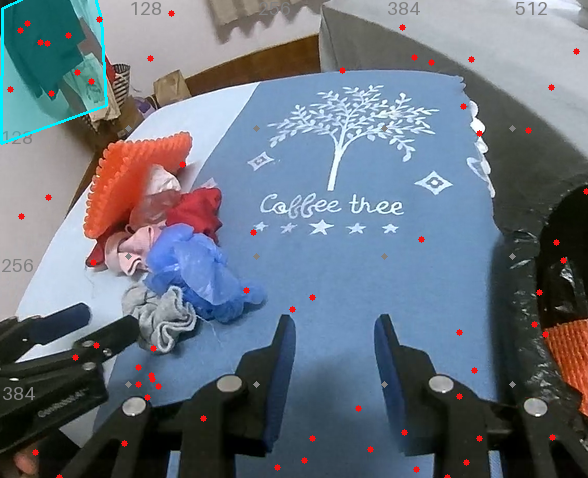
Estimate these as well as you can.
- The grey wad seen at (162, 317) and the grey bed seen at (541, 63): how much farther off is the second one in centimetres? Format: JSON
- {"result_cm": 26.8}
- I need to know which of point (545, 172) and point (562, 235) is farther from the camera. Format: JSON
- {"result": "point (545, 172)"}
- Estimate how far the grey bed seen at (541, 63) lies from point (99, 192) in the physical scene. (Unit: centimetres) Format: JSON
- {"result_cm": 83.3}
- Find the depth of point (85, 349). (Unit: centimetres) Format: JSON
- {"result_cm": 13.5}
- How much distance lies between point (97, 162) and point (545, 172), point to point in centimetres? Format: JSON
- {"result_cm": 201.0}
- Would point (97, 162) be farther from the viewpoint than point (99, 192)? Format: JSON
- {"result": true}
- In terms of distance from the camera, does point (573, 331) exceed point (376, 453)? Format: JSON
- {"result": true}
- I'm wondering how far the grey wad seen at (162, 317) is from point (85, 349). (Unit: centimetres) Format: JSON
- {"result_cm": 7.2}
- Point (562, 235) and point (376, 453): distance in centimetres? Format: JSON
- {"result_cm": 23.3}
